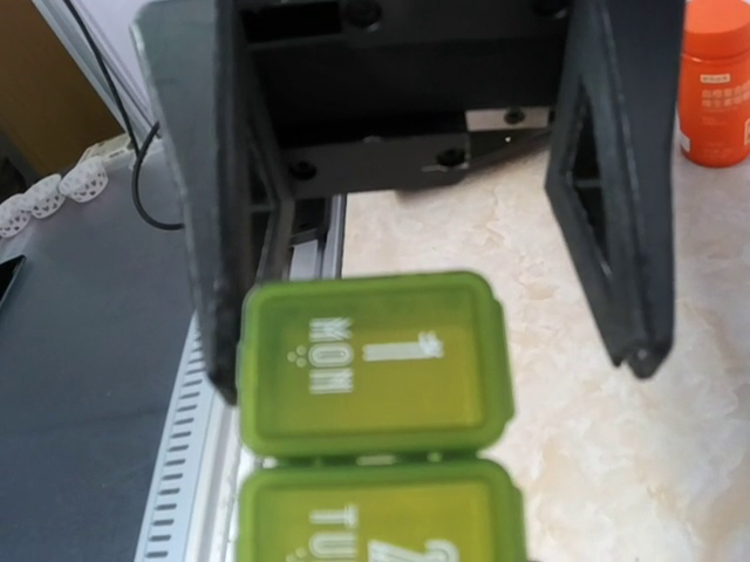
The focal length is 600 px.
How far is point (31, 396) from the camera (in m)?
0.505
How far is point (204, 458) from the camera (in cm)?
38.1
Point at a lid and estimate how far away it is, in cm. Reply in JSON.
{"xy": [387, 363], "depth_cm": 8.8}
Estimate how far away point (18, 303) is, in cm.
63.2
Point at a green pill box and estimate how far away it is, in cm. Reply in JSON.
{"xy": [430, 512], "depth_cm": 7.8}
